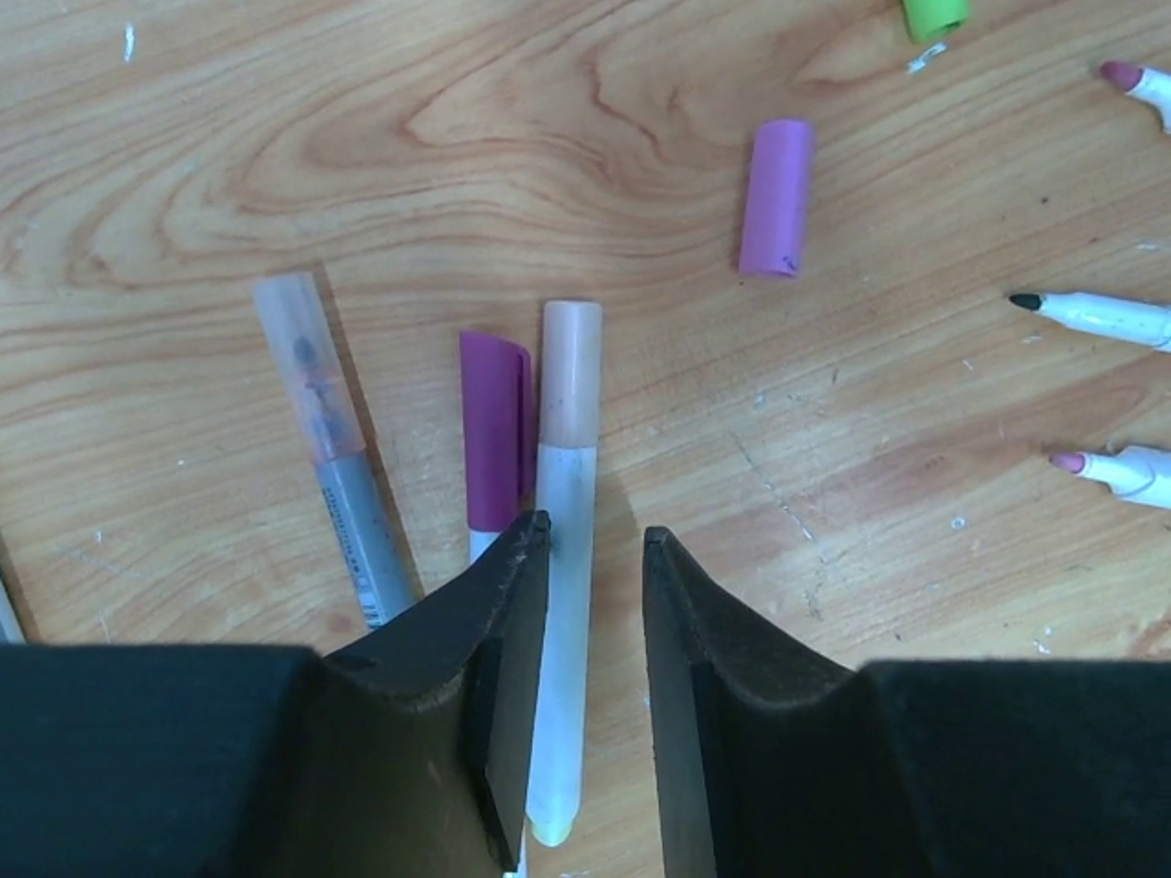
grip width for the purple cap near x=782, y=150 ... 1.2 centimeters
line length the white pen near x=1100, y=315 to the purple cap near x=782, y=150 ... 7.9 centimeters
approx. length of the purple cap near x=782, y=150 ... 3.1 centimeters
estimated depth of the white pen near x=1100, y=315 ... 15.4 centimeters
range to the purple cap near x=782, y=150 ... 14.4 centimeters
